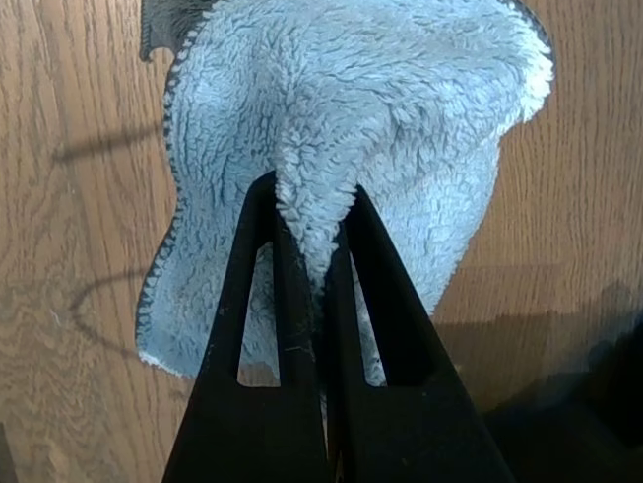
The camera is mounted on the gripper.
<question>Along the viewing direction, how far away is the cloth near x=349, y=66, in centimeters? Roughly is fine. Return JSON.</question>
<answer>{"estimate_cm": 13}</answer>
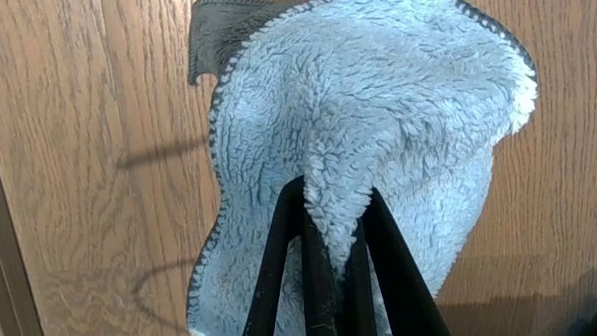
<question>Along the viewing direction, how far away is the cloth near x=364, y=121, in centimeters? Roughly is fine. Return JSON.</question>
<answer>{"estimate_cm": 13}</answer>
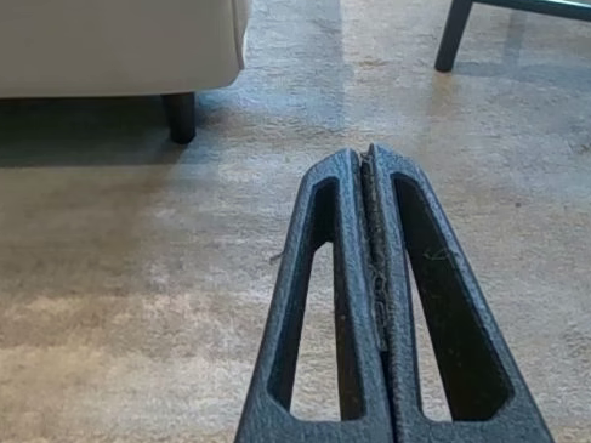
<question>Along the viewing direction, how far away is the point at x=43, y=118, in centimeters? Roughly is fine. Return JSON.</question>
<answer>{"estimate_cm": 110}</answer>
